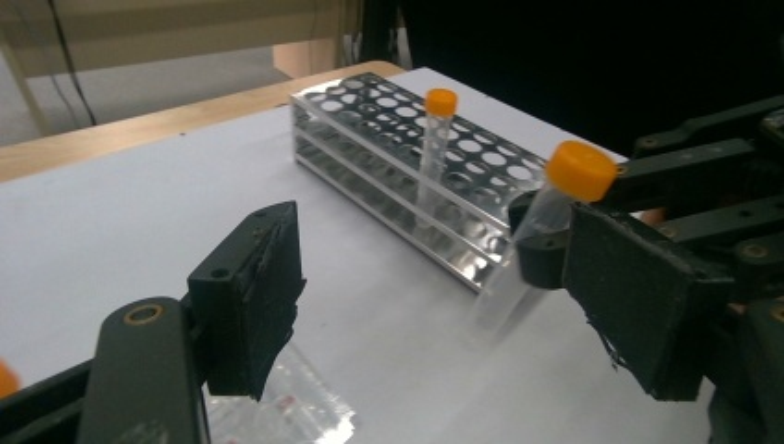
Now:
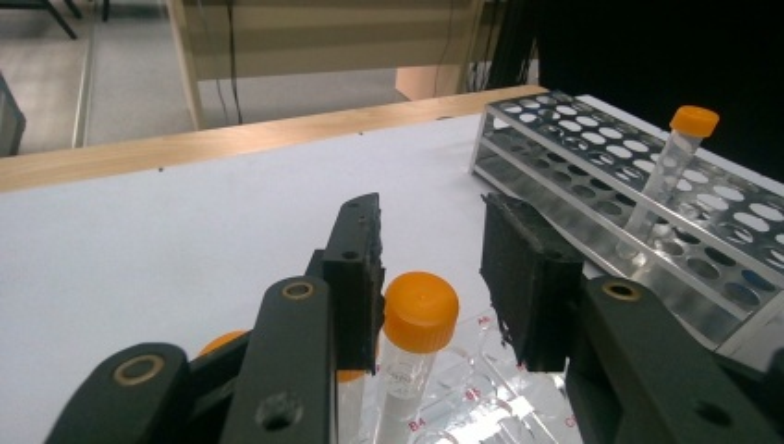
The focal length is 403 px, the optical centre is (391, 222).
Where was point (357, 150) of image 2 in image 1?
[176, 153]
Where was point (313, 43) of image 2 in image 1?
[165, 26]
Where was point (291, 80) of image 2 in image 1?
[155, 67]
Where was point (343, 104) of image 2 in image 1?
[217, 89]
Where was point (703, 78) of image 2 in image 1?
[542, 39]
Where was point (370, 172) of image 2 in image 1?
[186, 176]
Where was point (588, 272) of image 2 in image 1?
[397, 245]
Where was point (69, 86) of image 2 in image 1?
out of view
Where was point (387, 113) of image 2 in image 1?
[221, 106]
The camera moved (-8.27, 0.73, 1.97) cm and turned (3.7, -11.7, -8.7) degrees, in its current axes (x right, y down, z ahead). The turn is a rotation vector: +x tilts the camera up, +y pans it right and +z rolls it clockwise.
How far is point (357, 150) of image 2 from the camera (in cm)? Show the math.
Match in image 1: (176, 153)
Lens distortion: small
Corrected for the turn = (176, 153) rotated by (-3.7, 11.7, 8.7) degrees = (283, 161)
Shift in x = 283 - 357 = -74 px
Pixels from centre = 283 - 391 = -108 px
Depth = (focal length × move right - pixels from centre × move ahead) / shift = (403 × (-8.27) - (-108) × 1.97) / (-74) = (-3332.81 - (-212.76)) / (-74) = -3120.05 / (-74) = 42.2 cm
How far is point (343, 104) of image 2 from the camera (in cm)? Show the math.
Match in image 1: (217, 89)
Lens distortion: small
Corrected for the turn = (217, 89) rotated by (-3.7, 11.7, 8.7) degrees = (328, 107)
Shift in x = 328 - 343 = -15 px
Pixels from centre = 328 - 391 = -63 px
Depth = (focal length × move right - pixels from centre × move ahead) / shift = (403 × (-8.27) - (-63) × 1.97) / (-15) = (-3332.81 - (-124.11)) / (-15) = -3208.7 / (-15) = 213.9 cm
